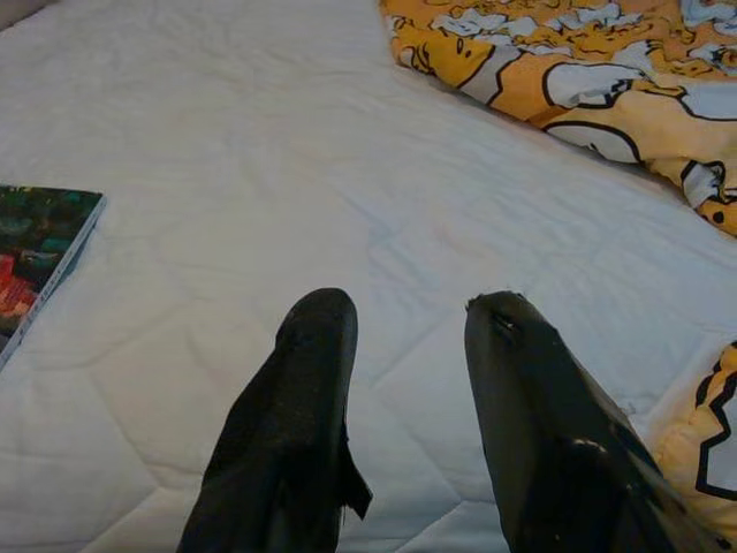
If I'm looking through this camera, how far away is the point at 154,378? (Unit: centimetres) Maybe 31.8 cm.
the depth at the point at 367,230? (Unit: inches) Estimated at 16.8 in.
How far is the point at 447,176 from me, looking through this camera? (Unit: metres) The point at 447,176 sits about 0.493 m away.
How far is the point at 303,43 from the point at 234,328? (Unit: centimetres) It's about 64.3 cm.
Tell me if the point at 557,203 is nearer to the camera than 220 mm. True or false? false
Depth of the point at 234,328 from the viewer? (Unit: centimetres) I'd say 34.5 cm.
